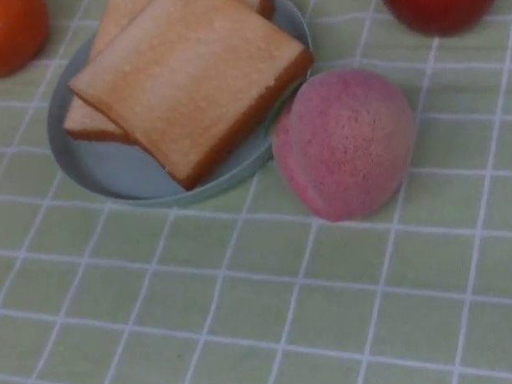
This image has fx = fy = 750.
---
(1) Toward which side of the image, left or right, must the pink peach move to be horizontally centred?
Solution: left
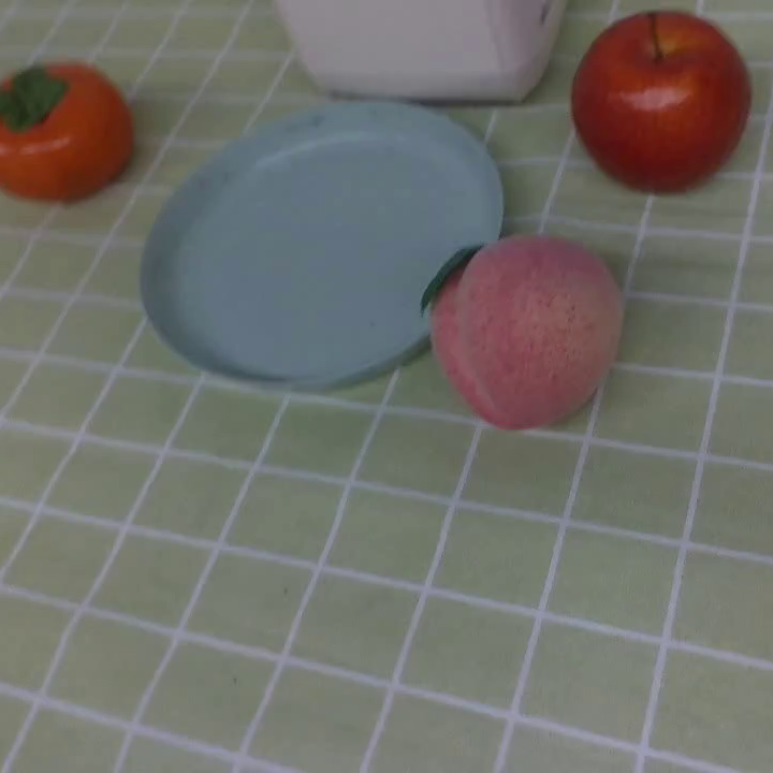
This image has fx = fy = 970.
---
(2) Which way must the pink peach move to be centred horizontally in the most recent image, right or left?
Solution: left
